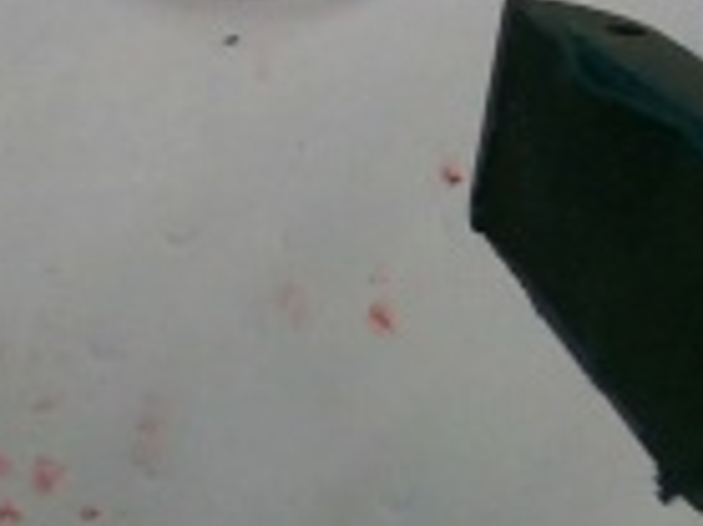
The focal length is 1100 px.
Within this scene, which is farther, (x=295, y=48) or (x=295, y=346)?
(x=295, y=48)

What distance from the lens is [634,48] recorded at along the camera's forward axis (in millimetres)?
101

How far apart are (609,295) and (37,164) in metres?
0.122

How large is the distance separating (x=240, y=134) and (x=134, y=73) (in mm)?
24

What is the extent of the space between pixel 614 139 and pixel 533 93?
12 millimetres

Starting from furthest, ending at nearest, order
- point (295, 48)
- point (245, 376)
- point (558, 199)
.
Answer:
point (295, 48) → point (245, 376) → point (558, 199)

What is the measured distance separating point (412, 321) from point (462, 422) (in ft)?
0.057

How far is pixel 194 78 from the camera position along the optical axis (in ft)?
0.666

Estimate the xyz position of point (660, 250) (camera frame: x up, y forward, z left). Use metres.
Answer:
(0.001, 0.094, -0.023)

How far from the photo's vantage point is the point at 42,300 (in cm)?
18.1

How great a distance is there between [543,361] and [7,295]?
86 millimetres

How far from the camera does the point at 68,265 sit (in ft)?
0.606

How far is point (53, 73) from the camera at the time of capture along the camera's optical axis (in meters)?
0.202

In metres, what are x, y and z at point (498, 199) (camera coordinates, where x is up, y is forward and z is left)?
(0.006, 0.114, -0.014)

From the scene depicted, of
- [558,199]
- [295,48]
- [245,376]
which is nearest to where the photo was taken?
[558,199]

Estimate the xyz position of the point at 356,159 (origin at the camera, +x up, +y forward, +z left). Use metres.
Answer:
(0.018, 0.198, 0.000)

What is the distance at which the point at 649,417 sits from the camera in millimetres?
97

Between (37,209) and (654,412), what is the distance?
0.122 m

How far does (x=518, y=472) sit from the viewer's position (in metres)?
0.176

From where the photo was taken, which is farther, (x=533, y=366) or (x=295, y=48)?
(x=295, y=48)

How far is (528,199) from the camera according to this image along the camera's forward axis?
0.359 ft

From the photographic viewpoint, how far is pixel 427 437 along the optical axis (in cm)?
17.7
